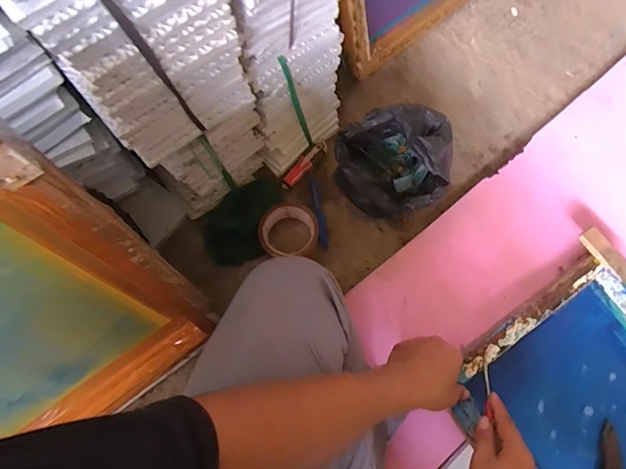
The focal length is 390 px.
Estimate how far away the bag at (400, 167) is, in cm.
66.2
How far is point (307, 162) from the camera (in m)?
0.719
